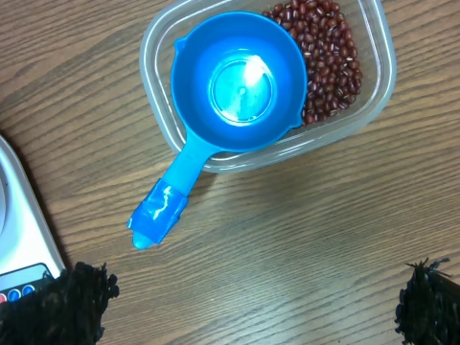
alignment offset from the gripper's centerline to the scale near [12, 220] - 21 cm left and 8 cm down
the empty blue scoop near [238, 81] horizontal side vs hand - left
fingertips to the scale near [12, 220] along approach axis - 15 cm
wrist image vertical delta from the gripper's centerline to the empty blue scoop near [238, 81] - 4 cm up
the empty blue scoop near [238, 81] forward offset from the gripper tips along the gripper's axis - 16 cm
